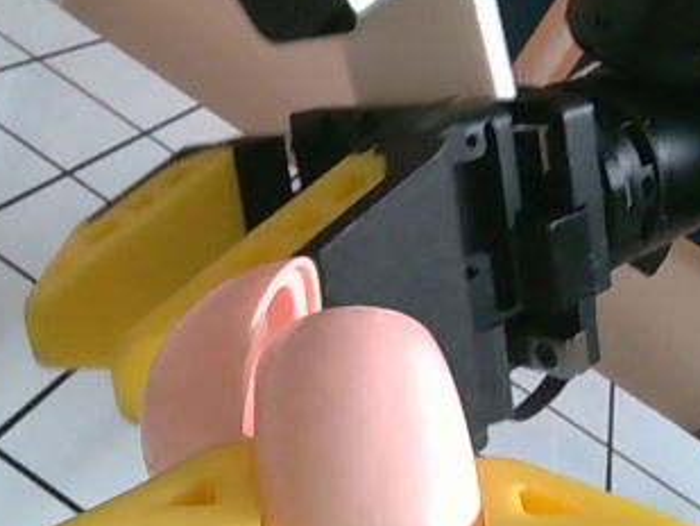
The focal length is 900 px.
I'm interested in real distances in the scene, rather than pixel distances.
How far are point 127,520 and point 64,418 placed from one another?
0.360 metres

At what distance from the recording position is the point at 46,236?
1.660ft

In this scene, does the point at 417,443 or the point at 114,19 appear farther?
the point at 114,19

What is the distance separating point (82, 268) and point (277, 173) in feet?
0.171

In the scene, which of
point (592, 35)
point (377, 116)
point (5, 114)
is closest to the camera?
point (377, 116)

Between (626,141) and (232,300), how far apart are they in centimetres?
15.2

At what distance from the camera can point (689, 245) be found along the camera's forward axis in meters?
0.733

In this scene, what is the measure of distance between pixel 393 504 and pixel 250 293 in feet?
0.150

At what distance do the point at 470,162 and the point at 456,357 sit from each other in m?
0.039

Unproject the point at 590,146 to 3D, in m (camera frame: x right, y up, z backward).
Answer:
(0.049, 0.024, -0.181)

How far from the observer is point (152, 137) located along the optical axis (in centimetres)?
65.2

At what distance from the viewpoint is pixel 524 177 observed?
0.186 meters

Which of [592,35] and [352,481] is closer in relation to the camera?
[352,481]

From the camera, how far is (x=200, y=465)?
87 mm

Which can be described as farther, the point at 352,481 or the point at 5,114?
the point at 5,114

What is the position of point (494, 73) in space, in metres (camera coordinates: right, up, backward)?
(0.033, 0.043, -0.200)

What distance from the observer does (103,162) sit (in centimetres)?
58.8

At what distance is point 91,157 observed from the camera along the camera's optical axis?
589 mm

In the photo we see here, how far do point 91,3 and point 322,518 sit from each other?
0.818m

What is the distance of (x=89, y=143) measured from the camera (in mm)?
602

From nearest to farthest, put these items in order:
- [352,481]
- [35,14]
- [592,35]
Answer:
1. [352,481]
2. [592,35]
3. [35,14]

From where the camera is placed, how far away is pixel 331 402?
80 mm

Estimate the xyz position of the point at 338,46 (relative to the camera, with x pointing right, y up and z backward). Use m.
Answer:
(-0.010, 0.186, -0.759)
